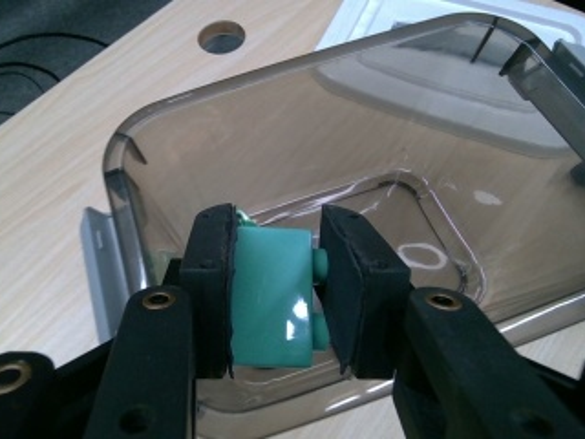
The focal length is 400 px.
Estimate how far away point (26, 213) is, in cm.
33.6
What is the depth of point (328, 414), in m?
0.142
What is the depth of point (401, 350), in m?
0.076
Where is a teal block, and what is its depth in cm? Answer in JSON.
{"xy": [271, 304], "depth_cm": 9.4}
